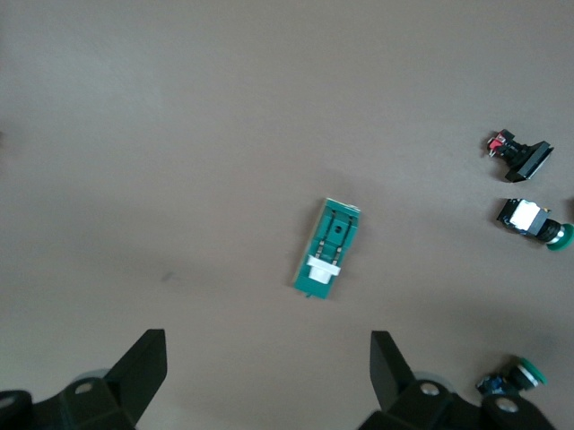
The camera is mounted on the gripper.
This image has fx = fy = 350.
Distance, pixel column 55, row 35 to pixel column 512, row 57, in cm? 57.4 centimeters
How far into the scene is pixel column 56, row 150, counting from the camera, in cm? 44.2 centimeters
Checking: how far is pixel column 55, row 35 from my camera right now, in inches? 16.9 inches
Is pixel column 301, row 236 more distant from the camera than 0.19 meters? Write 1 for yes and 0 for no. 1
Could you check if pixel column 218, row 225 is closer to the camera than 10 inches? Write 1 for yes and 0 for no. 0
